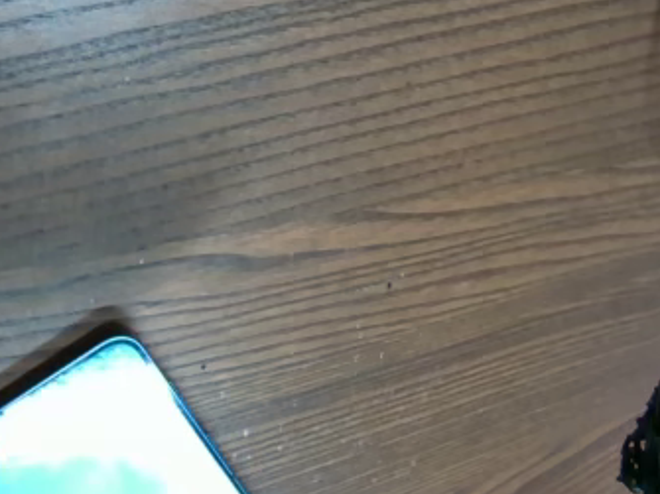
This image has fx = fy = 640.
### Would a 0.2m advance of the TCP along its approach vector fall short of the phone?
nope

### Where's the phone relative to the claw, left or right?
left

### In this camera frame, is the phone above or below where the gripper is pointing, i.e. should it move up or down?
down

